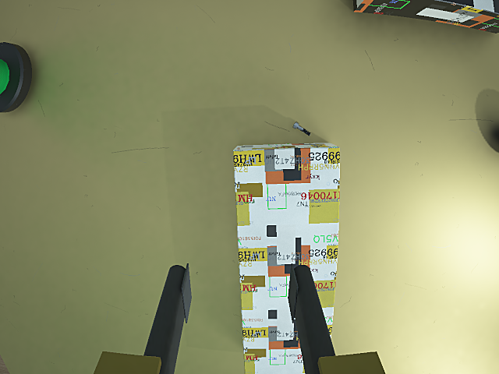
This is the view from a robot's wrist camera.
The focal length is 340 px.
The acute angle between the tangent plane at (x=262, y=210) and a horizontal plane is 0 deg.
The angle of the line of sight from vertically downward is 12 deg.
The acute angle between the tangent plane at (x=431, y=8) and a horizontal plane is 90 deg.
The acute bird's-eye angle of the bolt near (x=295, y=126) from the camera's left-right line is 33 deg.
